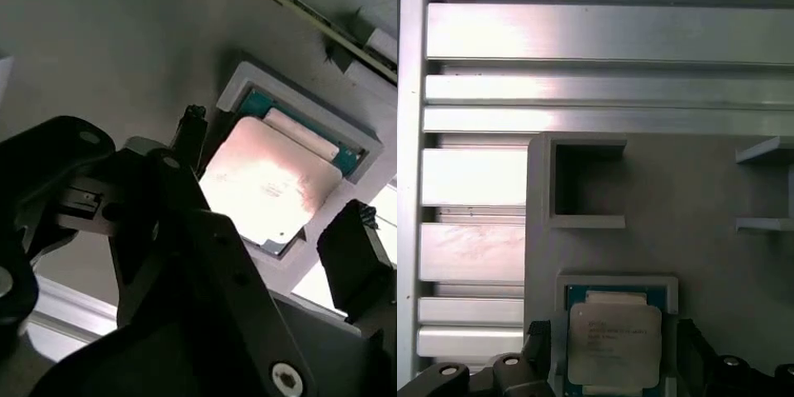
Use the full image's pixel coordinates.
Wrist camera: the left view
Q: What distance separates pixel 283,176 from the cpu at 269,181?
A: 0.5 centimeters
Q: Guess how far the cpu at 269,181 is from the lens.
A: 14.7 centimeters
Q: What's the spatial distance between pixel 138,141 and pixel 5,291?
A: 6.5 centimeters
